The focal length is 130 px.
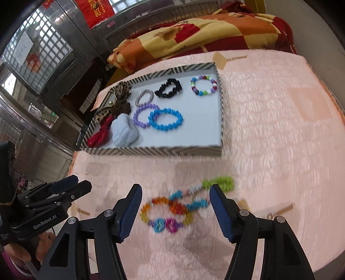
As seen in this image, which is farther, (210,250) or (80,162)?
(80,162)

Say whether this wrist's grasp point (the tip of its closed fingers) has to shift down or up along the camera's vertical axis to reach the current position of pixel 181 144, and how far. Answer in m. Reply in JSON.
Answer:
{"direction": "up", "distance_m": 0.049}

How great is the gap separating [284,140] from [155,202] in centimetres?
23.6

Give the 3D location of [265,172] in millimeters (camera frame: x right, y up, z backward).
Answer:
(133, -29, -158)

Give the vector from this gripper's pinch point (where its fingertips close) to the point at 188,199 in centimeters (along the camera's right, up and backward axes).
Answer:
(2.0, -3.2, -5.3)

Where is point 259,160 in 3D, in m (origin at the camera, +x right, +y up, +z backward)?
(0.128, -0.012, -0.169)

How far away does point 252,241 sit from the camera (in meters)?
0.05

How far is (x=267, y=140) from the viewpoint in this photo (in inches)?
6.93

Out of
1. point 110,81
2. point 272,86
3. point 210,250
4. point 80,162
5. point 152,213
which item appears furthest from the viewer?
point 110,81

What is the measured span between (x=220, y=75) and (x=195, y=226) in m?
0.32

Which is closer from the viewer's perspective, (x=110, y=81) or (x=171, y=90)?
(x=171, y=90)

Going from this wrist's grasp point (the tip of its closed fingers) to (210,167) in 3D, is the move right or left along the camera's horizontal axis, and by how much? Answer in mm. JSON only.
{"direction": "right", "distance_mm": 53}

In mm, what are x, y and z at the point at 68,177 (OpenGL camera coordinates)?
(-175, -42, -167)

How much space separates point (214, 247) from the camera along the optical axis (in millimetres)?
140

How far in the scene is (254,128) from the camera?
192 mm

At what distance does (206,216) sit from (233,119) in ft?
0.54

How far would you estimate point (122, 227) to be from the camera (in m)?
0.07

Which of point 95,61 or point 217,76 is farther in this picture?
point 95,61

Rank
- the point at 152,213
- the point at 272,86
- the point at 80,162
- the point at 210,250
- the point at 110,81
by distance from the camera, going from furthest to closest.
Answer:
1. the point at 110,81
2. the point at 80,162
3. the point at 272,86
4. the point at 152,213
5. the point at 210,250

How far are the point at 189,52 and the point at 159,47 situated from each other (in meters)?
0.09

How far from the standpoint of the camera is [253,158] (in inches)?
6.84

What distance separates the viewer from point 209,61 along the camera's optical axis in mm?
293

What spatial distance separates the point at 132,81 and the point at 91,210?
0.35m

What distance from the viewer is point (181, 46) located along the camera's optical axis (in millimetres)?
300

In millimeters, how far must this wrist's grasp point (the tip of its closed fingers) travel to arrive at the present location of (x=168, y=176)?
79

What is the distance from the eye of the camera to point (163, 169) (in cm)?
21.6

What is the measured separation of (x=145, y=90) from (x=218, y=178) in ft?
0.93
